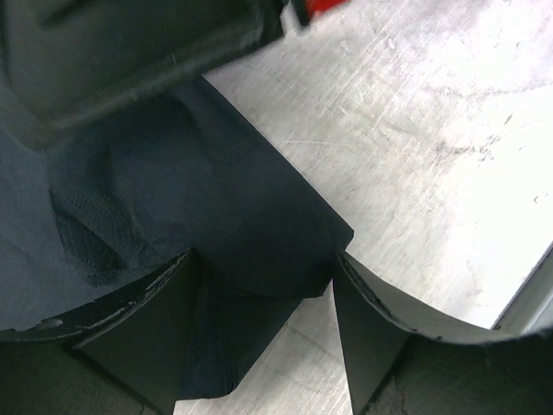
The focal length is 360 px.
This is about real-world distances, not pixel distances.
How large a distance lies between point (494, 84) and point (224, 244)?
0.492ft

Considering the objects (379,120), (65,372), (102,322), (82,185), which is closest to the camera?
(65,372)

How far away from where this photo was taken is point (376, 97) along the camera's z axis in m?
0.167

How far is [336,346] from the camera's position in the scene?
162 millimetres

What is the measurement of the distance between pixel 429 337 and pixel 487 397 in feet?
0.053

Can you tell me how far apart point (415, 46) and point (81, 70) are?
14.8 cm

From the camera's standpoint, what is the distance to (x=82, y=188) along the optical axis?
0.146 meters

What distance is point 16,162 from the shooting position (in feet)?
0.481

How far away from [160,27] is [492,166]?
16.3cm

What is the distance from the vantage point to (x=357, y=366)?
0.338 feet

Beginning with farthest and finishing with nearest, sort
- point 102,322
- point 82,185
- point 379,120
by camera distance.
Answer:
point 379,120
point 82,185
point 102,322

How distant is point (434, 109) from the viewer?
0.558ft

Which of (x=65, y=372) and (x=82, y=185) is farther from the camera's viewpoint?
(x=82, y=185)

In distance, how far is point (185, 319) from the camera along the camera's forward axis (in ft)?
0.410

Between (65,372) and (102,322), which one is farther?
(102,322)

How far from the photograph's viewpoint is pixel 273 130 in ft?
0.530

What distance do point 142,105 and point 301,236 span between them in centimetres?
8.5

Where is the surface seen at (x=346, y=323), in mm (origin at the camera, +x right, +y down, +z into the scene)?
(23, 39, 120)

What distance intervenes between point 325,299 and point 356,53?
113mm

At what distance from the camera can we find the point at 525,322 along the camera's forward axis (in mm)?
171

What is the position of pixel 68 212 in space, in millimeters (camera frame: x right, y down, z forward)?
(-84, 2, 145)

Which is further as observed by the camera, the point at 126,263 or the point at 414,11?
the point at 414,11

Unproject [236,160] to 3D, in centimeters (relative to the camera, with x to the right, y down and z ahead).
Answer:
(-1.7, -2.0, 15.3)
